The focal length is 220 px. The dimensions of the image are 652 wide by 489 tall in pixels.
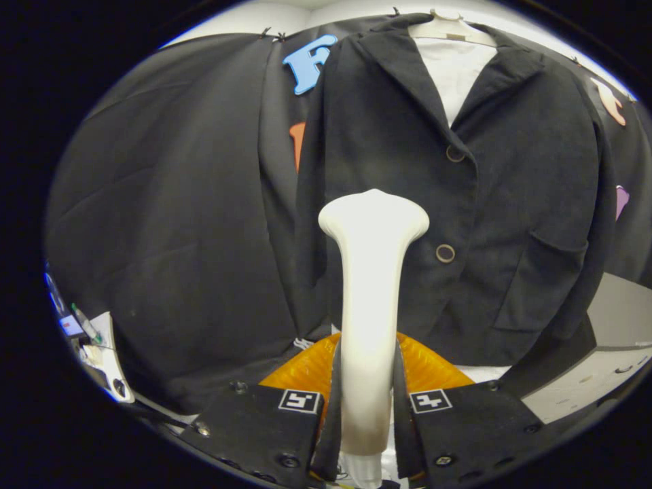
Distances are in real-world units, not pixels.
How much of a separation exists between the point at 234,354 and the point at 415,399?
3.987ft

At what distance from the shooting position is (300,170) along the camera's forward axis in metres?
0.33

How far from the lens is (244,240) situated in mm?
892

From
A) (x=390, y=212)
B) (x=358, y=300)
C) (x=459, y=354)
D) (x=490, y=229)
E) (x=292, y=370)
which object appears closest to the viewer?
(x=292, y=370)

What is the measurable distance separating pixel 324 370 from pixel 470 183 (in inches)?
9.05

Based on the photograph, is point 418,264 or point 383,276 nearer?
point 383,276

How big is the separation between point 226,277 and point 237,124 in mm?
713

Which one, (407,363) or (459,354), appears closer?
(407,363)

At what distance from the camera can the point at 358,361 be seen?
99 millimetres

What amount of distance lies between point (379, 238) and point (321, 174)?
8.38 inches

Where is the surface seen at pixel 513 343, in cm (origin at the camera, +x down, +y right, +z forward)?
(16.2, 25.0, 18.6)

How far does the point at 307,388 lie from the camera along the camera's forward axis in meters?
0.08

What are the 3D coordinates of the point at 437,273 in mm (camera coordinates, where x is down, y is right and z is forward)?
(38, 126, 224)

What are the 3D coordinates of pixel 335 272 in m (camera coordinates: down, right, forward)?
(0.048, 0.014, 0.331)

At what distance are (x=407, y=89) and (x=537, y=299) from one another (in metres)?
0.33

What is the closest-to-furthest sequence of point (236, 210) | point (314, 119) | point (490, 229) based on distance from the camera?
point (490, 229) → point (314, 119) → point (236, 210)

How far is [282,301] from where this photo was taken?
1.14 m

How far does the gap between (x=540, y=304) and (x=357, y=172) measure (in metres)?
0.31

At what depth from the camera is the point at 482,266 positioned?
0.20 metres

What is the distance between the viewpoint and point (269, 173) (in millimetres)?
830

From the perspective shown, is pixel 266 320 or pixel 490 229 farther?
pixel 266 320

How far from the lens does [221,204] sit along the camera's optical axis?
2.531 feet

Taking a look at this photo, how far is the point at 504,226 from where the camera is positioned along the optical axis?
0.563 ft
